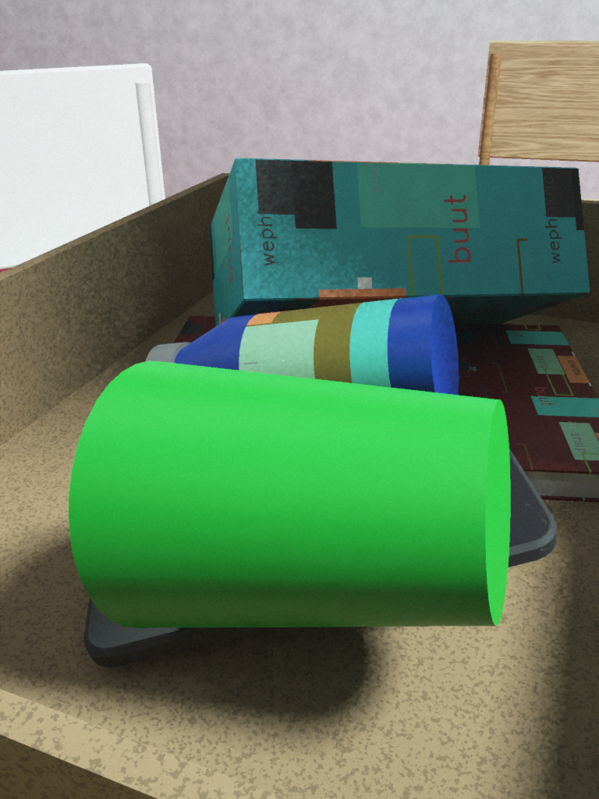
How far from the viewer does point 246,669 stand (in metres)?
0.216

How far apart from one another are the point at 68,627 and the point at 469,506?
0.148m

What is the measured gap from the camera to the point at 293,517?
15.6 centimetres

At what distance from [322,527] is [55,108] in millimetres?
1307

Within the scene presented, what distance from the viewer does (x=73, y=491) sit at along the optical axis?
17.1 cm

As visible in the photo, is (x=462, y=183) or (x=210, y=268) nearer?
(x=462, y=183)

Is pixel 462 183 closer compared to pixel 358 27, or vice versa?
pixel 462 183

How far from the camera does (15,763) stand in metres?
0.120

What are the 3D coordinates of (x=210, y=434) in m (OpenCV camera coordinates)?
(-0.021, 0.008, 0.167)

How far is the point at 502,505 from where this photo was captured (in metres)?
0.176

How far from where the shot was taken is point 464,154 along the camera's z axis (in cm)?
335.8

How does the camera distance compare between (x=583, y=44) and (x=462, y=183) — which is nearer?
(x=462, y=183)

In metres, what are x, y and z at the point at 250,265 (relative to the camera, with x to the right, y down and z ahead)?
(-0.021, -0.057, 0.302)

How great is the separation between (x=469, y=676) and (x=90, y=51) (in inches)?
159.18

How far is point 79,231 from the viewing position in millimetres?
1371

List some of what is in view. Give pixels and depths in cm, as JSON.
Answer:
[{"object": "cup", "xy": [289, 502], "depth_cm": 15.7}]

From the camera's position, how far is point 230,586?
0.165 metres

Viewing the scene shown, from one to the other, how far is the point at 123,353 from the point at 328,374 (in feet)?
0.623
